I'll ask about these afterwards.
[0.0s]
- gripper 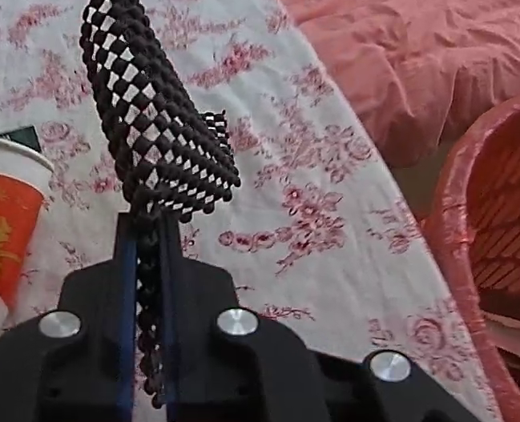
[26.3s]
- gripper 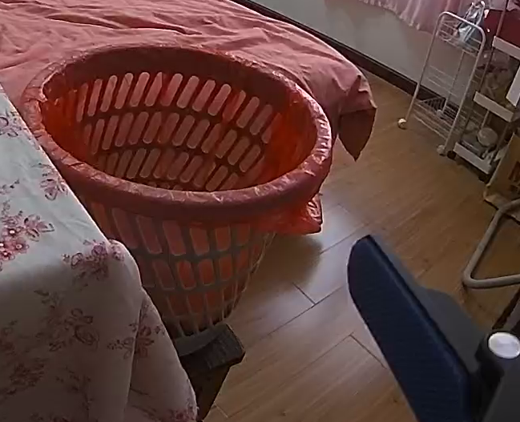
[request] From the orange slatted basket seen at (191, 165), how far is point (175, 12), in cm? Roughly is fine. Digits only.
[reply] 98
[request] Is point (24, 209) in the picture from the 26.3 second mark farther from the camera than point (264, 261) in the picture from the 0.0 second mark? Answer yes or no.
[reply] Yes
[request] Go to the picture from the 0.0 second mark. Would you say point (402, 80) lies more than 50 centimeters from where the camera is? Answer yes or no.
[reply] Yes
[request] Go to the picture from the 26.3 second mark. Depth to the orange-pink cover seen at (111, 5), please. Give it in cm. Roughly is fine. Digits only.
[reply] 140
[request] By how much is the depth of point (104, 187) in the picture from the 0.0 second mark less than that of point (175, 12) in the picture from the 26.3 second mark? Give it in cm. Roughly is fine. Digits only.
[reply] 117
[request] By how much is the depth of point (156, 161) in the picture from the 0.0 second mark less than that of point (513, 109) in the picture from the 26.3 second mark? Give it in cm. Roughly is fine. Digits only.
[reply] 168
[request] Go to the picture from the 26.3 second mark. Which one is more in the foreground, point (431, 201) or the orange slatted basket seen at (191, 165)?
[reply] orange slatted basket seen at (191, 165)
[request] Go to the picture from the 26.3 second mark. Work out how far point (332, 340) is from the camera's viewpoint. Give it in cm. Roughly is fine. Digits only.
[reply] 118
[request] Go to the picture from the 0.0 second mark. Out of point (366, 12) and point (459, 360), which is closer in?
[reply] point (459, 360)
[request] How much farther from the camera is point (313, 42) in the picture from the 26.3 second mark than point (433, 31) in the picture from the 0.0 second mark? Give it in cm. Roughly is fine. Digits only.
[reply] 61
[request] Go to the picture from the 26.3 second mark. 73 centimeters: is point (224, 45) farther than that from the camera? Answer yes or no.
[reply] Yes
